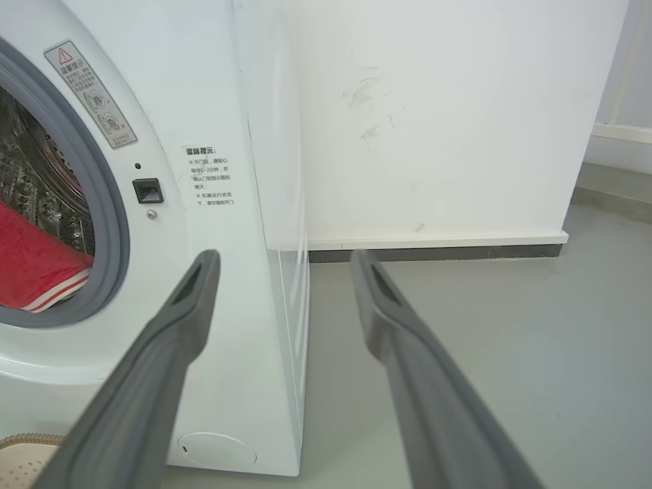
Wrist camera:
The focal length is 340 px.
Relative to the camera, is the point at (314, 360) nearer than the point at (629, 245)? yes
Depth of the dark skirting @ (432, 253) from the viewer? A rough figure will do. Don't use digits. one thousand eleven millimetres
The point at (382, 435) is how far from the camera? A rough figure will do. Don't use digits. five hundred eighty-four millimetres
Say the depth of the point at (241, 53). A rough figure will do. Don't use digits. two hundred thirteen millimetres
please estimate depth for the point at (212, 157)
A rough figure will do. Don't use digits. two hundred forty millimetres
